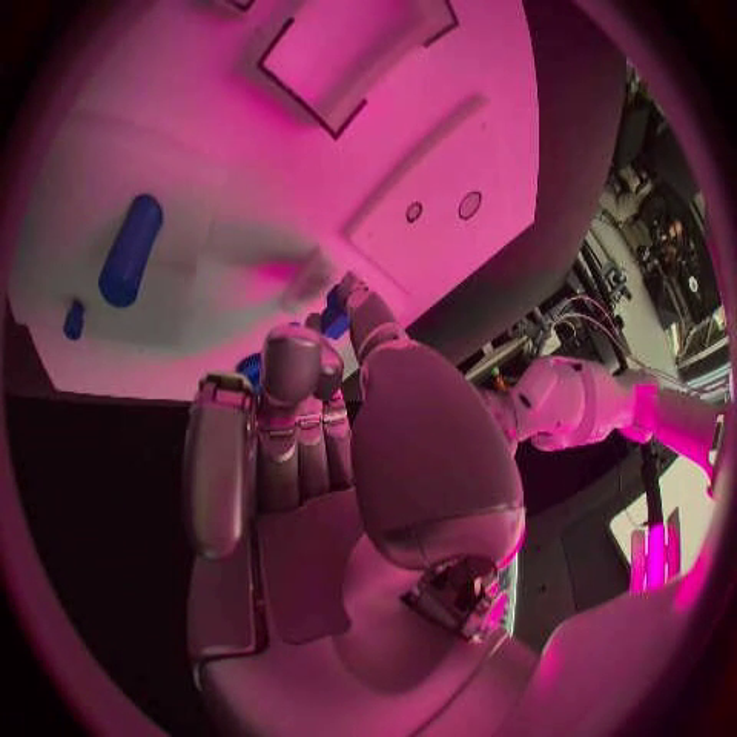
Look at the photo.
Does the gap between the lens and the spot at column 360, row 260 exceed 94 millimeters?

Yes.

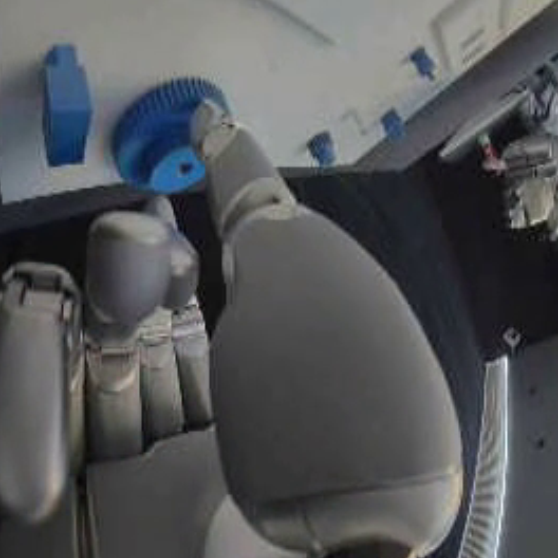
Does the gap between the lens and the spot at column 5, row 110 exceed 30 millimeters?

Yes.

